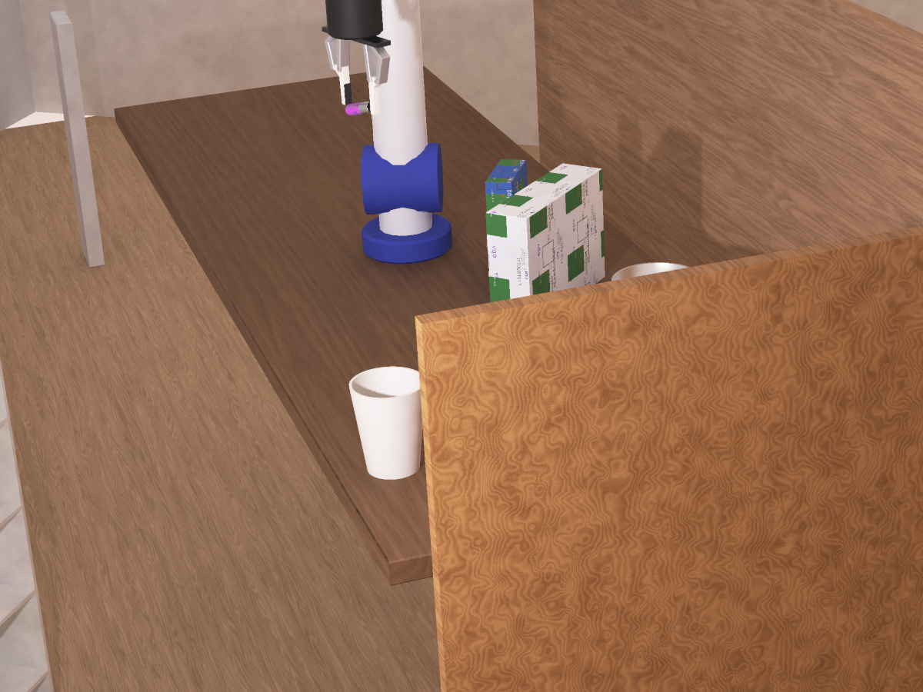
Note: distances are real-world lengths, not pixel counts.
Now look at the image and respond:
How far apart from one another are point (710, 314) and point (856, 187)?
0.964 meters

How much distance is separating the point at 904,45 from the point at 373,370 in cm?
82.1

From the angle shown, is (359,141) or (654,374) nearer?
(654,374)

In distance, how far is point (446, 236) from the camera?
297.0cm

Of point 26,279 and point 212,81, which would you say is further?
point 212,81

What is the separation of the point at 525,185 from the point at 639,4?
2.272 ft

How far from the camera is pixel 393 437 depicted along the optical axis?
2.307m

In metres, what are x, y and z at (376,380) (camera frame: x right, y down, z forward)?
(-0.099, 0.040, 2.358)

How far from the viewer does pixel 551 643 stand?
6.497 feet

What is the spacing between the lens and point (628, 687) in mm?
2030

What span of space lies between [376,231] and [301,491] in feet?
4.500

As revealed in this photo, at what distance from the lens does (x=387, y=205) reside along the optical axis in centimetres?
293.8

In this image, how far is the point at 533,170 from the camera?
3302 mm

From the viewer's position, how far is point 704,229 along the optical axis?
3.325m

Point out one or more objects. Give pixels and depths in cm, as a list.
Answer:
- cup (388, 420): 229.4 cm

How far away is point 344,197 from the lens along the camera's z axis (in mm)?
3229

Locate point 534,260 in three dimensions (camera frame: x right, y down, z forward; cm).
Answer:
(9.6, -11.3, 267.1)

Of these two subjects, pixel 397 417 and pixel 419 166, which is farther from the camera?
pixel 419 166
